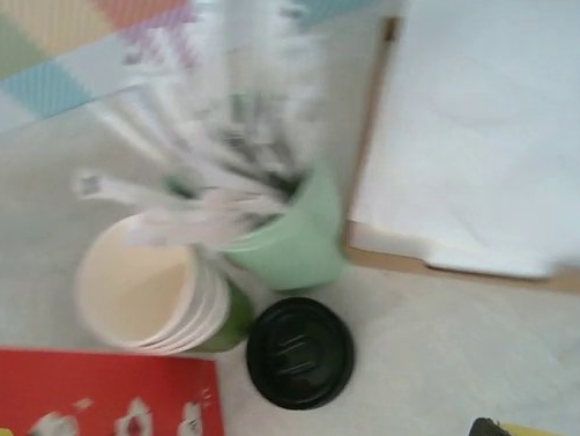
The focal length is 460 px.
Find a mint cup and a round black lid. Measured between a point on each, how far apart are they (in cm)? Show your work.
Mint cup: at (295, 248), depth ≈ 30.6 cm
Round black lid: at (299, 353), depth ≈ 37.9 cm
Offset in the image plane ≈ 8.4 cm
Depth offset = 37.9 − 30.6 = 7.3 cm
Distance = √(offset in the image plane² + depth offset²) = √(8.4² + 7.3²) = 11.1 cm
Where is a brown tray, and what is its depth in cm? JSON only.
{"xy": [572, 281], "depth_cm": 30.9}
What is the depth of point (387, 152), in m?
0.372
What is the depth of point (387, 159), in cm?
37.1
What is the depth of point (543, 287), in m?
0.336
